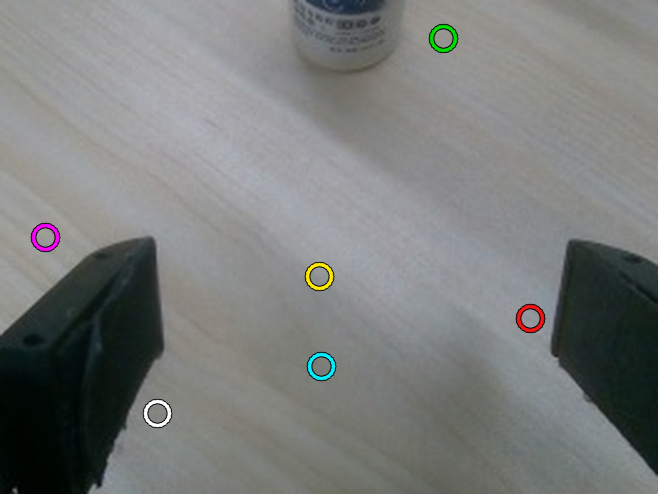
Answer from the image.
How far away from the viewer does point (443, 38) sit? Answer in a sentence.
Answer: That's 0.150 m.
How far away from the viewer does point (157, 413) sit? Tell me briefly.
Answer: 0.121 m or so.
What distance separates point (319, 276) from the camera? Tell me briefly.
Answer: Looks like 0.131 m.
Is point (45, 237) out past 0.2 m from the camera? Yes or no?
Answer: no
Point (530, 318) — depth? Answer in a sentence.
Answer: Its depth is about 0.129 m.
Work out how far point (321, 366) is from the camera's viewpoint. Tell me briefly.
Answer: About 0.125 m.
